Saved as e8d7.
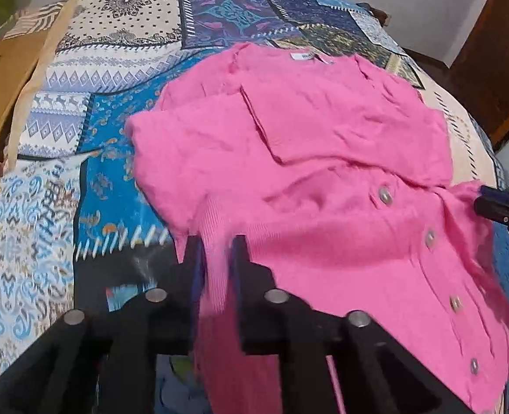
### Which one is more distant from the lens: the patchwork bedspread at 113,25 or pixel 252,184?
patchwork bedspread at 113,25

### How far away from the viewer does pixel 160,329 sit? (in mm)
66

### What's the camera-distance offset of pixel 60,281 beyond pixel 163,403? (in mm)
57

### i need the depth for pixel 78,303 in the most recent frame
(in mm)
163

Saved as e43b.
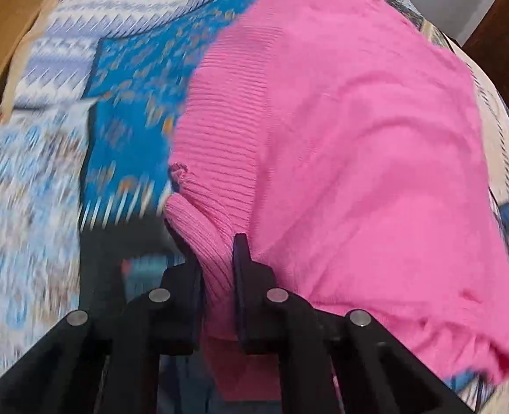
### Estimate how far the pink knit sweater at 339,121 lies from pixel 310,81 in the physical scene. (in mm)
33

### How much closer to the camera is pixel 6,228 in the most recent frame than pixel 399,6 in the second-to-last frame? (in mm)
1095

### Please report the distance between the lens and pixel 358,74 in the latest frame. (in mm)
159

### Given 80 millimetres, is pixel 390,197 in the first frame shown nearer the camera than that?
no

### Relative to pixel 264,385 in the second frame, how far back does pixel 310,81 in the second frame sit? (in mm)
58

